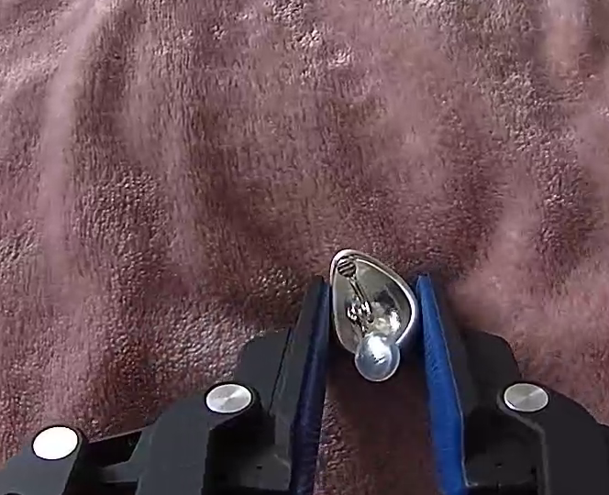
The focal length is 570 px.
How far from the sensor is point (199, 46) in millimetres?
157

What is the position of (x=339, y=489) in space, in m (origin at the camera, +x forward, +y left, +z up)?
(0.106, -0.006, -0.049)

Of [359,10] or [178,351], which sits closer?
[178,351]

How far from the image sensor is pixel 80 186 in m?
0.14

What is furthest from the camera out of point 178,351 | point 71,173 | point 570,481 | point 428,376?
point 71,173

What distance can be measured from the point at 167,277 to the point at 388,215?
5.3 centimetres

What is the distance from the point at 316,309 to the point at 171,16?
108 millimetres

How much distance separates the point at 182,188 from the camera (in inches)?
5.40

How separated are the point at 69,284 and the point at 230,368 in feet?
0.15

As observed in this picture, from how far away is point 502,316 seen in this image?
0.381 feet

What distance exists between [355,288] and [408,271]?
0.55 inches

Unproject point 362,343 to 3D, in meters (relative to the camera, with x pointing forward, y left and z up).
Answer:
(0.112, -0.011, -0.019)

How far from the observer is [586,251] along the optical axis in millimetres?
120

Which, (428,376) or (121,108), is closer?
(428,376)

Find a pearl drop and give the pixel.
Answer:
[373,321]

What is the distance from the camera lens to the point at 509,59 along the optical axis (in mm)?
144

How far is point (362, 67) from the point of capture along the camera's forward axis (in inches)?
5.84

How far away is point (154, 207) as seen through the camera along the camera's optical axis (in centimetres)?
13.6
